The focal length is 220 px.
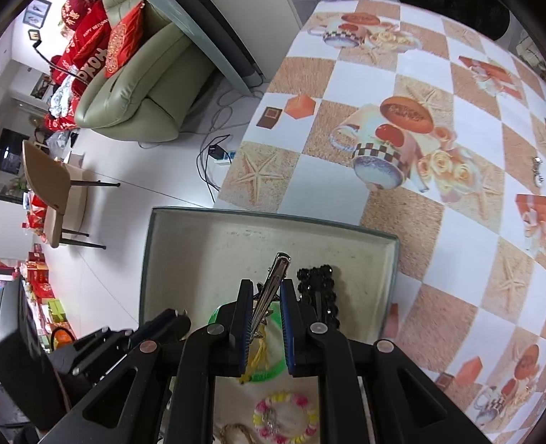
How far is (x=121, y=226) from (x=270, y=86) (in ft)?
4.33

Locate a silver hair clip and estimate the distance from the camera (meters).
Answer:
(273, 284), 0.130 meters

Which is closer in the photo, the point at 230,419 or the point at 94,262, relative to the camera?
the point at 230,419

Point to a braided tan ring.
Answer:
(235, 437)

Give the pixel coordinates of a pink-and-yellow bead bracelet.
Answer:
(287, 420)

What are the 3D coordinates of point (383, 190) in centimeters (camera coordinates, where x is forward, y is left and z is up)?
(15.7, -8.6, 2.6)

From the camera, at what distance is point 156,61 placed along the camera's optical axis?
0.50m

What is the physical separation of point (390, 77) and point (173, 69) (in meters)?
0.78

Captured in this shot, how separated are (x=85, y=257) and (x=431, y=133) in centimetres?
206.3

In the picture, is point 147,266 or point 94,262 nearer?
point 147,266

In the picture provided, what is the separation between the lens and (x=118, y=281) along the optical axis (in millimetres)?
1083

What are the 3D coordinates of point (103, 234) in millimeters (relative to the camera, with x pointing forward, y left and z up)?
(1210, 1181, -71)

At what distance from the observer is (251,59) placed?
0.76 metres

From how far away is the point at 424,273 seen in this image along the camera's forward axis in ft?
0.44

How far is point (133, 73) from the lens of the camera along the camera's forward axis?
0.48 m

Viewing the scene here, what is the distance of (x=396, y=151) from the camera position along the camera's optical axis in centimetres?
15.6

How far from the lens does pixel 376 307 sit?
0.14 meters

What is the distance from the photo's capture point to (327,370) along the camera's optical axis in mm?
56

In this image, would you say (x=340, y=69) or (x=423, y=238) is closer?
(x=423, y=238)

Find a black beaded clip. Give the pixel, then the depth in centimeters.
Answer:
(319,279), 15.6 centimeters

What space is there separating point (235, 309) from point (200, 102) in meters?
1.22
